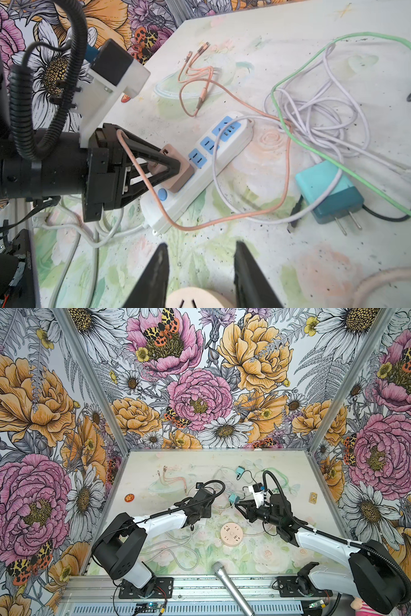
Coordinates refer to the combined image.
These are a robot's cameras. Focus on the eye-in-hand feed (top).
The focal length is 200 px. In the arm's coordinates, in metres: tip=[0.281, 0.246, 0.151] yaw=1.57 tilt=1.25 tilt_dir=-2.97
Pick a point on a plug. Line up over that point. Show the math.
Plug: at (181, 179)
Spot straight below the gripper: (271, 293)
Offset right in the picture ≈ -0.077 m
Offset up in the picture ≈ 0.112 m
Picture right, in the arm's axes = (cos(yaw), sin(yaw)) = (cos(1.57), sin(1.57)) = (0.001, 1.000)
Picture up, in the arm's axes = (-sin(yaw), cos(yaw)) = (-1.000, 0.001)
Move = offset right · picture right + offset up · picture up = -0.077 · (0.001, 1.000) + 0.112 · (-1.000, 0.001) = (-0.112, -0.077) m
New position = tip + move = (0.281, 0.246) + (-0.112, -0.077) = (0.169, 0.169) m
Length of the move = √((-0.112)² + (-0.077)²) = 0.136 m
Lined up before moving (within 0.02 m)? 0.136 ≥ 0.02, so no
